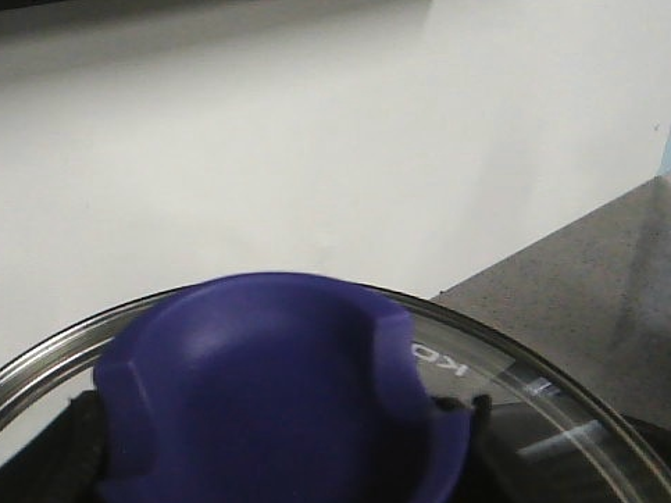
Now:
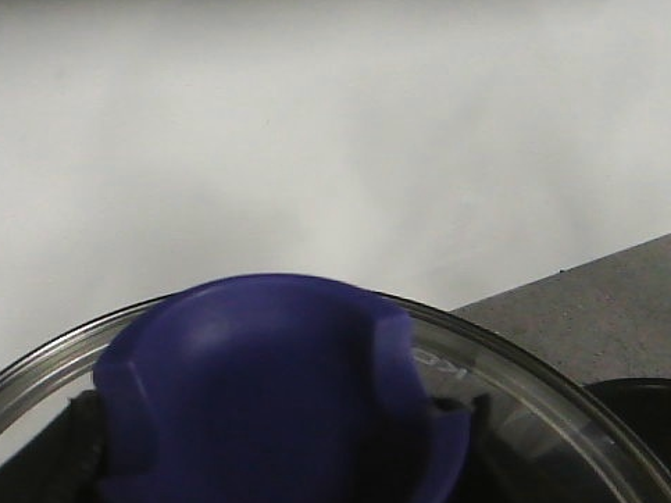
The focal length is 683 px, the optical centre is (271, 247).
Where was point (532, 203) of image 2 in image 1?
[395, 233]
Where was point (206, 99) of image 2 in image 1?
[7, 190]
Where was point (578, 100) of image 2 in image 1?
[417, 130]
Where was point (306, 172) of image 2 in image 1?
[142, 244]
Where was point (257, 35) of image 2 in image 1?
[52, 119]
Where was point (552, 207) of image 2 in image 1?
[416, 234]
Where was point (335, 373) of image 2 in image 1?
moved
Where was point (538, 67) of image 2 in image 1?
[367, 105]
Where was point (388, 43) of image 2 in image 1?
[201, 106]
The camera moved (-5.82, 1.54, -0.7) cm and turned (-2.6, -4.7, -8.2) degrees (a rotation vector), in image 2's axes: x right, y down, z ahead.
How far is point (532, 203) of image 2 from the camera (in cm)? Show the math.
Same point in image 1: (395, 233)
Lens distortion: small
Corrected for the turn = (395, 233) rotated by (2.6, 4.7, 8.2) degrees = (457, 224)
Disparity in x = 457 − 532 = -75 px
Pixels from centre = 457 − 271 = 186 px
Depth = (focal length × move right − pixels from centre × move ahead) ÷ disparity = (683 × (-5.82) − 186 × (-0.7)) ÷ (-75) = (-3975.06 − (-130.2)) ÷ (-75) = -3844.86 ÷ (-75) = 51.3 cm
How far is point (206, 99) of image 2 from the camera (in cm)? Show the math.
Same point in image 1: (7, 190)
Lens distortion: small
Corrected for the turn = (7, 190) rotated by (2.6, 4.7, 8.2) degrees = (81, 128)
Disparity in x = 81 − 206 = -125 px
Pixels from centre = 81 − 271 = -190 px
Depth = (focal length × move right − pixels from centre × move ahead) ÷ disparity = (683 × (-5.82) − (-190) × (-0.7)) ÷ (-125) = (-3975.06 − 133) ÷ (-125) = -4108.06 ÷ (-125) = 32.9 cm
